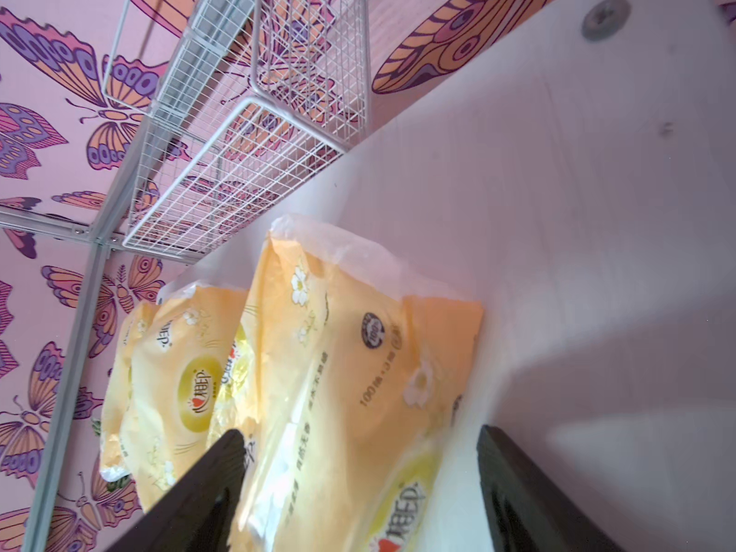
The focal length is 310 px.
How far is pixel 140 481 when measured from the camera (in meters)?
0.189

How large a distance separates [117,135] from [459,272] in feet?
1.783

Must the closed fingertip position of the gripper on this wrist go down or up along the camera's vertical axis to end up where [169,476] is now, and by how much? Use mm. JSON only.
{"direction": "down", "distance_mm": 55}

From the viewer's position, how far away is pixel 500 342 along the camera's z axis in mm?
106

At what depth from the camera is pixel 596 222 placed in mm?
92

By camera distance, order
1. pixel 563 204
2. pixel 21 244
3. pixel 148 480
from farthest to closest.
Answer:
pixel 21 244
pixel 148 480
pixel 563 204

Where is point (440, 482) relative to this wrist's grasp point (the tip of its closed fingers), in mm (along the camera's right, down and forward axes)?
(27, 19, 15)

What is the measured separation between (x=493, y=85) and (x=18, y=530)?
0.961m

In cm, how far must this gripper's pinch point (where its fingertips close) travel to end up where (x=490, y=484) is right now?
3.8

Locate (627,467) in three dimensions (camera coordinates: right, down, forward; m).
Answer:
(0.065, 0.044, 0.079)

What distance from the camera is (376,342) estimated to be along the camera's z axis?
9.1 centimetres

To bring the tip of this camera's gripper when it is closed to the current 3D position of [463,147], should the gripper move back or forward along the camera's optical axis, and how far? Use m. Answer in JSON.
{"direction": "forward", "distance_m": 0.029}

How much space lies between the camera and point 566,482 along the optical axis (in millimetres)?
86

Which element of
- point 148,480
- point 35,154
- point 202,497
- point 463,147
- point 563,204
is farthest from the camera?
point 35,154

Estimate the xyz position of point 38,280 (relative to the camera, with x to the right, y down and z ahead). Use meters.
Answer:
(-0.690, 0.009, 0.632)

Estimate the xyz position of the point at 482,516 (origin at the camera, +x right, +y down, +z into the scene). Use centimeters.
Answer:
(3.6, 7.0, 9.9)

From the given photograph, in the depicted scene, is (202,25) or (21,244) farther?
(21,244)

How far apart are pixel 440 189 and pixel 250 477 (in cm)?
11.7

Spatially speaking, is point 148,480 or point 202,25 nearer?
point 148,480

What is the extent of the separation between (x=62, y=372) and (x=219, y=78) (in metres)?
0.662

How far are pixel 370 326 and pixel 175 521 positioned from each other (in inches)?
2.33

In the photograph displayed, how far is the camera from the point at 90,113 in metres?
0.398

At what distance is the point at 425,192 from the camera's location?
13.5 cm

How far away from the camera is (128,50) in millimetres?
323

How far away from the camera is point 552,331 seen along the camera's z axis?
96 millimetres

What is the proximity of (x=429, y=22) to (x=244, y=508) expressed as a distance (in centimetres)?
37.8

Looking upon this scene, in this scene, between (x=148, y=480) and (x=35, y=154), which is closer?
(x=148, y=480)
